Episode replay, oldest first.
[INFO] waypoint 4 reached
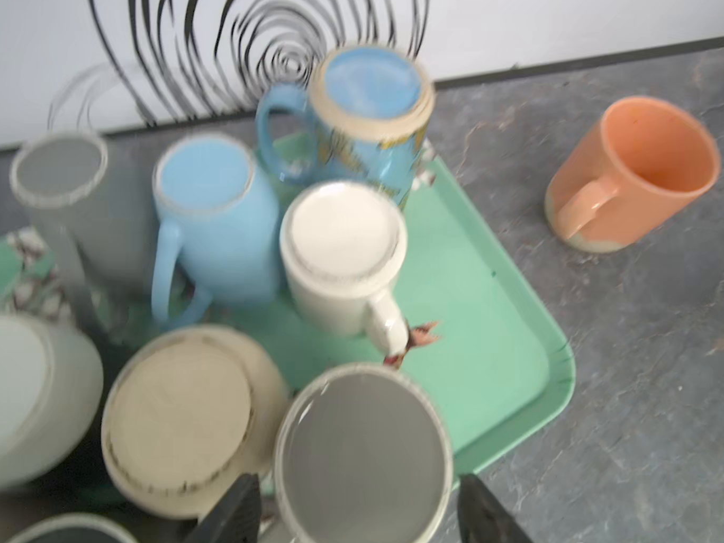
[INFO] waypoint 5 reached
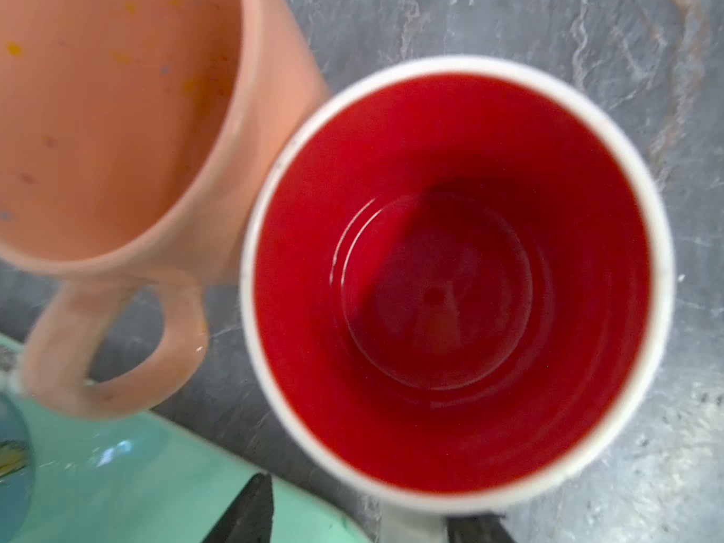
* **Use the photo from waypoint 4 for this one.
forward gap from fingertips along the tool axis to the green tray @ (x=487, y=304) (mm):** 203
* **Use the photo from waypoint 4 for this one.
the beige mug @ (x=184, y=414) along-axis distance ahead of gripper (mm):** 64
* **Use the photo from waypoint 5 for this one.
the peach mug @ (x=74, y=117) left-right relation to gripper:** left
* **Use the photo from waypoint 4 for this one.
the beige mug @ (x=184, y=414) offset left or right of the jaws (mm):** 80 left
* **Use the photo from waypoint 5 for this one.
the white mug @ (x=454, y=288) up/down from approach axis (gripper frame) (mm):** 26 up
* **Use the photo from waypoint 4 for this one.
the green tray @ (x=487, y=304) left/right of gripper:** right
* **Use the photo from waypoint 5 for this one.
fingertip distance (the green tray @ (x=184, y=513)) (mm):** 119
